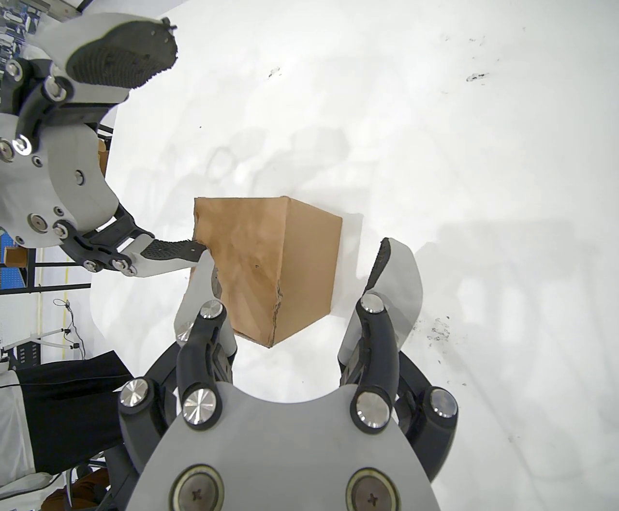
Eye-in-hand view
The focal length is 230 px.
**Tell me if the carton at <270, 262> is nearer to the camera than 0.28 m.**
yes

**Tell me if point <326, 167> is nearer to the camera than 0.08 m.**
no

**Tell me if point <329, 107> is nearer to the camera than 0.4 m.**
yes

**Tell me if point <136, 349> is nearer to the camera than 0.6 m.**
yes

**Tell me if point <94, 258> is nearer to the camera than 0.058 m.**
no

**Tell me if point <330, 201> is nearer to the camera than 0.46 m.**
yes

